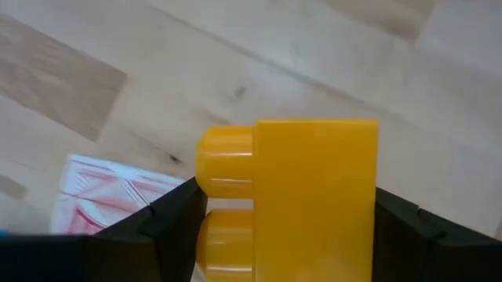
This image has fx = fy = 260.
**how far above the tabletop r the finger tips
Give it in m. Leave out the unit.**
0.039

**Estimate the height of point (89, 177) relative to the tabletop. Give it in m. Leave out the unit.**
0.019

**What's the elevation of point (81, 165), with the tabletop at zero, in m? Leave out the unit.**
0.019

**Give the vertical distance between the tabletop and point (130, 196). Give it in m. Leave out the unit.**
0.020

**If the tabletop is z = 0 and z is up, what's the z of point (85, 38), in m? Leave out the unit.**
0.000

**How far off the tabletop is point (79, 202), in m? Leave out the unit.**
0.019

